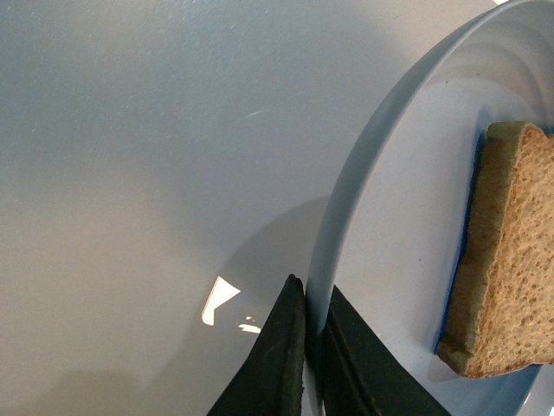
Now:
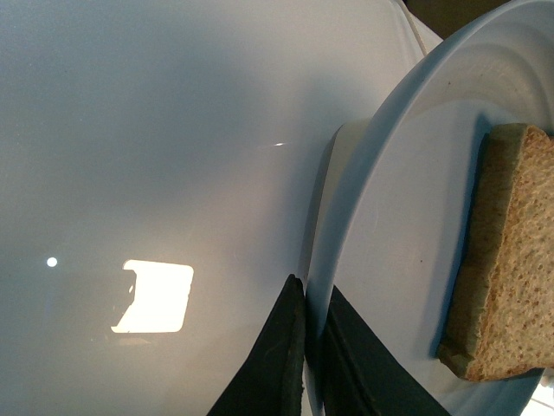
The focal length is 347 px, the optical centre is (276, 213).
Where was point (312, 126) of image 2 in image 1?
out of view
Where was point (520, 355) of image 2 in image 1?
moved
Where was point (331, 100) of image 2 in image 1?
out of view
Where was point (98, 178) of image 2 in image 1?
hidden
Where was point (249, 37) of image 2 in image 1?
out of view
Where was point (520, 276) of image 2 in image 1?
moved
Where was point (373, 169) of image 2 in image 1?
moved
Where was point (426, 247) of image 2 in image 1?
moved
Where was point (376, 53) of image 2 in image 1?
out of view
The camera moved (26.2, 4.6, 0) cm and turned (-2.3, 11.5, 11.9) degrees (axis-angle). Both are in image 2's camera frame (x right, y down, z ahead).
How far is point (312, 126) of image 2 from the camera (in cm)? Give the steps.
Same point in image 1: out of view, so can't triangulate
Depth ≈ 44.0 cm
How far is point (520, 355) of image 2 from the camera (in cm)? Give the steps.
Same point in image 1: it moved, so can't triangulate
Depth ≈ 16.2 cm
